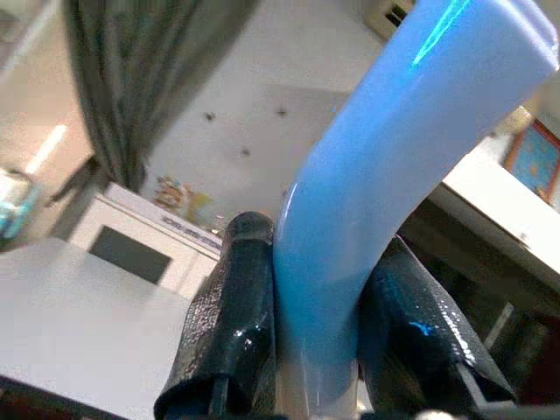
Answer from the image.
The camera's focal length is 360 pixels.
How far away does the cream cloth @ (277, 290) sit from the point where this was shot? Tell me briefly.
I can't answer that: there isn't a cream cloth in the photo.
